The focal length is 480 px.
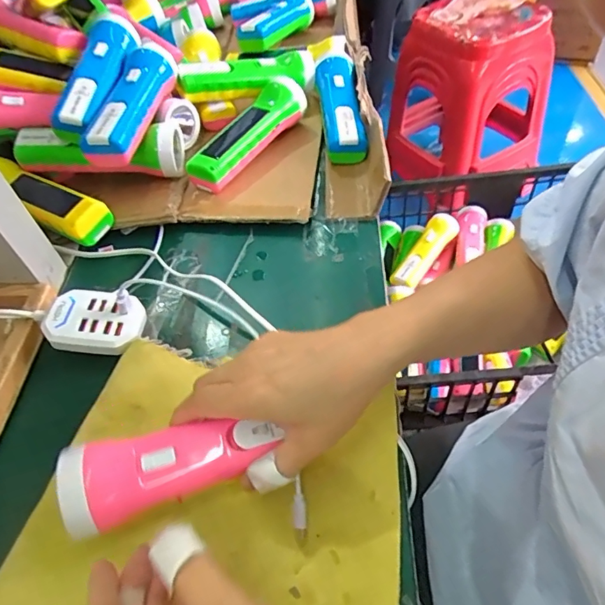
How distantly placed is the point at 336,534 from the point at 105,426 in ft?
0.58

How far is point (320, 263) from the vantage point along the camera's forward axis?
1.443ft

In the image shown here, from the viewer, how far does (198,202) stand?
48.5cm

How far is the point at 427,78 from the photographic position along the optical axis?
130.5cm

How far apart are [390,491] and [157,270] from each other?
285 mm

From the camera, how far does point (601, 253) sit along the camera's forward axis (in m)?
0.24

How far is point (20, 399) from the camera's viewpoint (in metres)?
0.37

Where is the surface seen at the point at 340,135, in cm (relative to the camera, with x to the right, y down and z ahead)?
(3.9, -17.3, 49.4)

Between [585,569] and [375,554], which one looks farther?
[375,554]

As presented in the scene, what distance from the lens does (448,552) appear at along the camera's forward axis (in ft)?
1.36

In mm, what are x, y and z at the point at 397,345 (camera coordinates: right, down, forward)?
(58, 26, 288)

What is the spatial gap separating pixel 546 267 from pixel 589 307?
6.7cm

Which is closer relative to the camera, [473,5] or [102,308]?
[102,308]

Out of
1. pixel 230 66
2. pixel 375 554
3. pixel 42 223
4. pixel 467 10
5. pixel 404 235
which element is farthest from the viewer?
pixel 467 10

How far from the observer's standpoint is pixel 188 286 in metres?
0.44

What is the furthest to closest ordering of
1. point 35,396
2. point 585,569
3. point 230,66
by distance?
point 230,66, point 35,396, point 585,569

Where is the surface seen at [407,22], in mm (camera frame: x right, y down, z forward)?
(420, -1121, 1909)

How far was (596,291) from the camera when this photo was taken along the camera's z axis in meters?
0.25

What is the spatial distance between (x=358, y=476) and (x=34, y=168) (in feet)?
1.43

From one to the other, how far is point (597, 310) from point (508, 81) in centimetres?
120.2

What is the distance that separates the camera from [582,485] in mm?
235

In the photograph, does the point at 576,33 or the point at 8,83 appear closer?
the point at 8,83

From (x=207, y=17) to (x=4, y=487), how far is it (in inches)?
26.59
